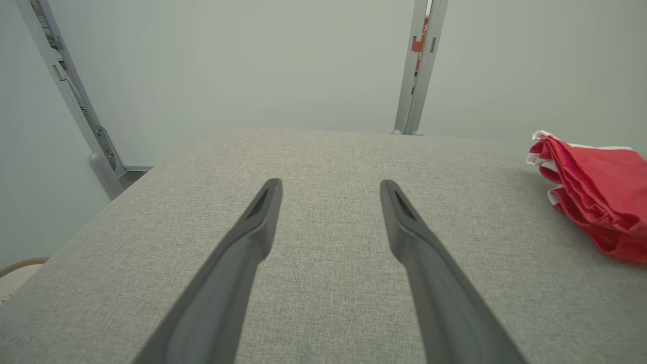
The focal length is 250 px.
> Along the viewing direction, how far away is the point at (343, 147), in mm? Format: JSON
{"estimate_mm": 387}
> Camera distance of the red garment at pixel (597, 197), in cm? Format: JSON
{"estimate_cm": 20.8}
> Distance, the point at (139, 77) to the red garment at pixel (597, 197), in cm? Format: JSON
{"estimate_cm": 98.9}
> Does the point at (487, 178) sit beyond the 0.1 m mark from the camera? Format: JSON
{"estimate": true}
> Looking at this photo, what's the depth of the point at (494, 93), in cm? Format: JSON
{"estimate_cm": 68.0}
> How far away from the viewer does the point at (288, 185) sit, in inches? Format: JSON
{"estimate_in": 11.8}
